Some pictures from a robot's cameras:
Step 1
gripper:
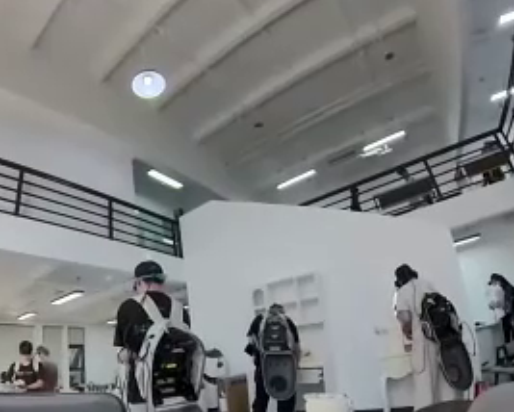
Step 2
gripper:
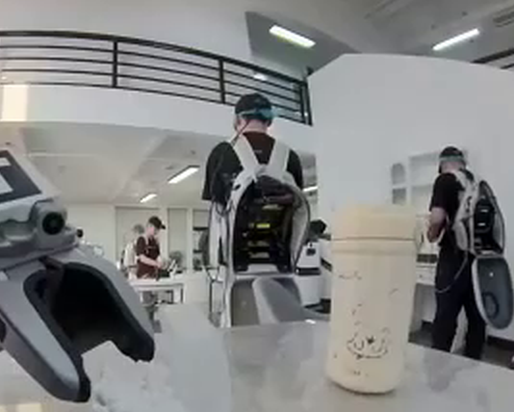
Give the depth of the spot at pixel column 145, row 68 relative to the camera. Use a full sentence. The distance between the lens and the spot at pixel column 145, row 68 is 11.6 feet.
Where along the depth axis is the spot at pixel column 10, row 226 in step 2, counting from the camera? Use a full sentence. The photo places the spot at pixel column 10, row 226 in step 2 at a depth of 0.5 feet.
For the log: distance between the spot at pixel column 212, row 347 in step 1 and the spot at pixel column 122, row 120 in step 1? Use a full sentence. The distance of the spot at pixel column 212, row 347 in step 1 from the spot at pixel column 122, row 120 in step 1 is about 14.8 feet.
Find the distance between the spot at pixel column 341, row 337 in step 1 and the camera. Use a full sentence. Along the camera's viewing axis, the spot at pixel column 341, row 337 in step 1 is 11.3 feet out.
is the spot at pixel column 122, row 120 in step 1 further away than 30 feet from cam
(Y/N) N
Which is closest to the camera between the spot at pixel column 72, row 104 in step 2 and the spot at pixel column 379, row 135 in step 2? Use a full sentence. Weighing the spot at pixel column 72, row 104 in step 2 against the spot at pixel column 379, row 135 in step 2 for camera distance, the nearer is the spot at pixel column 72, row 104 in step 2.
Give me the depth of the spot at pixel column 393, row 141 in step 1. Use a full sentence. The spot at pixel column 393, row 141 in step 1 sits 26.3 feet from the camera.
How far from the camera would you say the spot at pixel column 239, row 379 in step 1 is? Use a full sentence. The spot at pixel column 239, row 379 in step 1 appears at a camera distance of 11.0 feet.
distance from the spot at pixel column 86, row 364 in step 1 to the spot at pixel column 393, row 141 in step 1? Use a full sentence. The spot at pixel column 86, row 364 in step 1 and the spot at pixel column 393, row 141 in step 1 are 33.3 feet apart.
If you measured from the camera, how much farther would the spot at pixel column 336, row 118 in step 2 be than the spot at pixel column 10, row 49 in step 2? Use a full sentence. From the camera, the spot at pixel column 336, row 118 in step 2 is more distant than the spot at pixel column 10, row 49 in step 2 by 6.1 feet.
